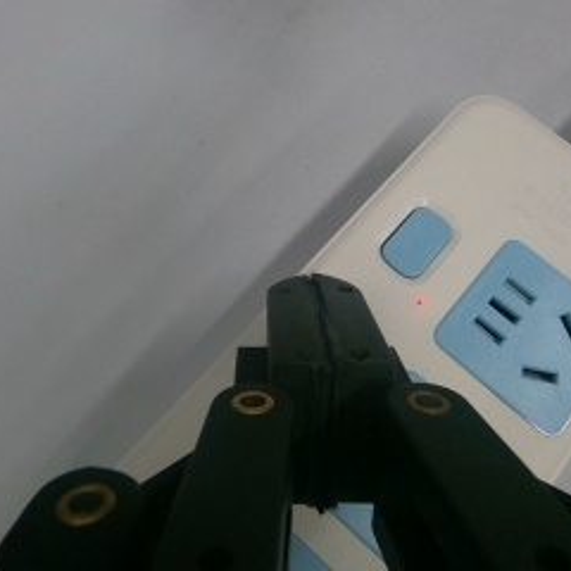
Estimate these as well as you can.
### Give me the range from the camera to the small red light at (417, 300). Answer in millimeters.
roughly 119 millimeters

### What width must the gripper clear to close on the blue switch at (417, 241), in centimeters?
roughly 1.2 centimeters

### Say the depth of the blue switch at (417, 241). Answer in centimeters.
roughly 12.3 centimeters

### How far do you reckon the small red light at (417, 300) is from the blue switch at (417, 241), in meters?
roughly 0.015 meters

